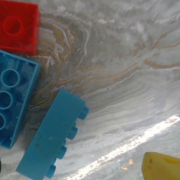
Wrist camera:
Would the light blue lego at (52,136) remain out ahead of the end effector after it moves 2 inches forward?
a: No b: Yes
a
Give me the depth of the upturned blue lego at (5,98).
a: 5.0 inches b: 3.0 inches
a
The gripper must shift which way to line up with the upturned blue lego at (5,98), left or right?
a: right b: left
b
